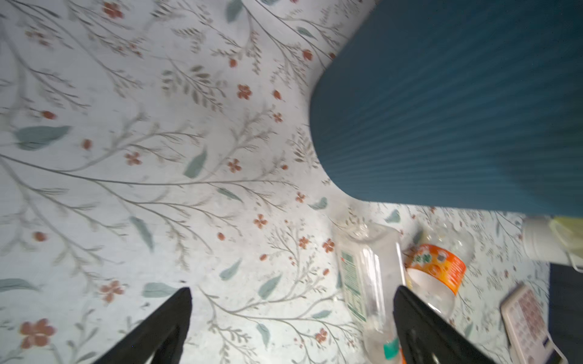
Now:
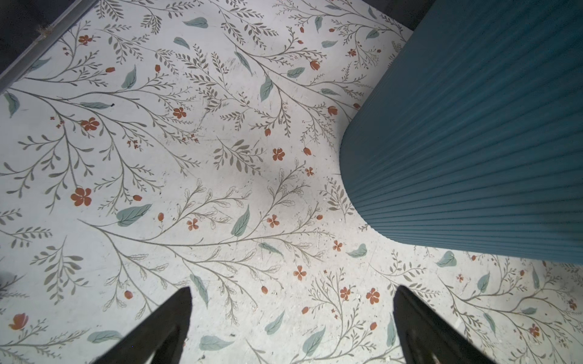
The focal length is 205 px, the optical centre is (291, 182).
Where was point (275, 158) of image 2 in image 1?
[240, 96]
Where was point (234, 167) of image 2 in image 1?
[190, 97]
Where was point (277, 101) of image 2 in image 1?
[247, 28]
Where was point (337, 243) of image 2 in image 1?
[300, 194]
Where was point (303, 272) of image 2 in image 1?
[264, 221]
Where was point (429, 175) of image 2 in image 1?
[404, 120]
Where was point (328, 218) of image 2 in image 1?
[293, 169]
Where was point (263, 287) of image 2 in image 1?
[220, 233]
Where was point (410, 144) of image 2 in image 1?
[391, 86]
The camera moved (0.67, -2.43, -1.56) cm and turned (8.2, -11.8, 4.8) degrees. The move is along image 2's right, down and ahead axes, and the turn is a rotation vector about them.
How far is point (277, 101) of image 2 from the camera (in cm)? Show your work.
In image 1: (247, 28)
Lens distortion: small, but non-square pixels can throw off triangulation
Depth by eye ≈ 28.2 cm
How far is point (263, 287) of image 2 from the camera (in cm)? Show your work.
In image 1: (220, 233)
Lens distortion: small, but non-square pixels can throw off triangulation
Depth by eye ≈ 22.2 cm
